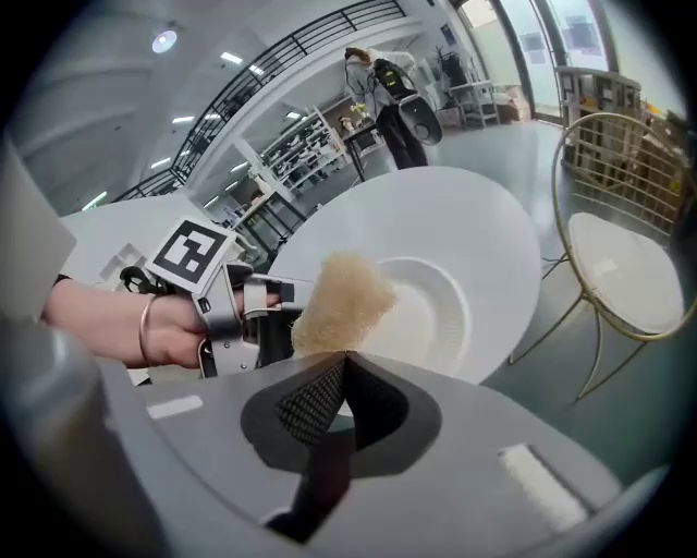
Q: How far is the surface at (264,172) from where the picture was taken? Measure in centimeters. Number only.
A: 388.6
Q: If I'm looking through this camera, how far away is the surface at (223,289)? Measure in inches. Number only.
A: 4.4
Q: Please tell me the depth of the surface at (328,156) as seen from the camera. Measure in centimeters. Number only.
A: 386.2
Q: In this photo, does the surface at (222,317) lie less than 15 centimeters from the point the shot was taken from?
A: yep
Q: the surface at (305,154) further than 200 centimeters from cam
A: yep
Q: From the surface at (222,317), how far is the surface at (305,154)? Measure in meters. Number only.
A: 5.038
